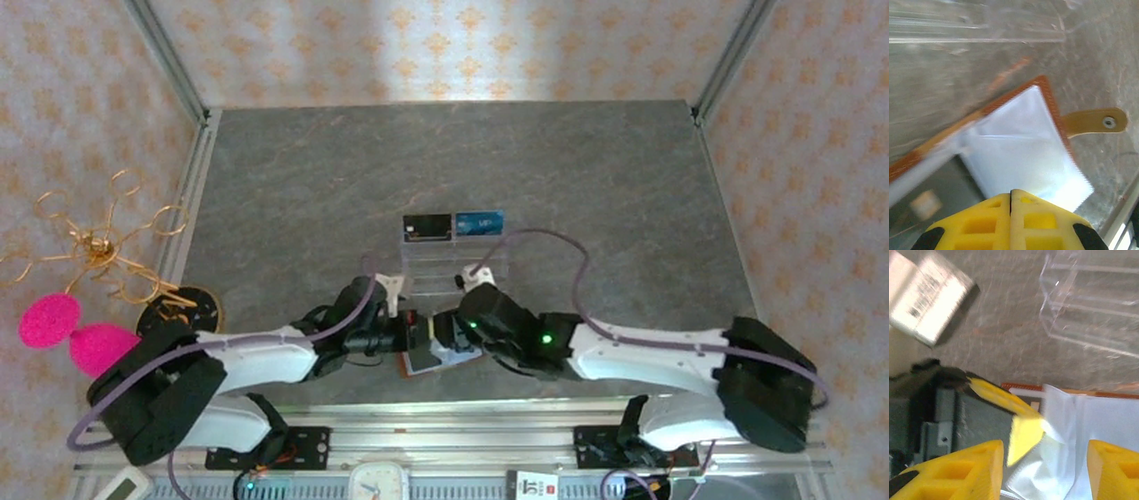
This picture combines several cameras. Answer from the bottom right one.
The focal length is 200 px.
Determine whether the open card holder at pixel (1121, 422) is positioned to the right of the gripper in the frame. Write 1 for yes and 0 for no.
1
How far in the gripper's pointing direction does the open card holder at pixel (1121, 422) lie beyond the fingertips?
I'd say 60 mm.
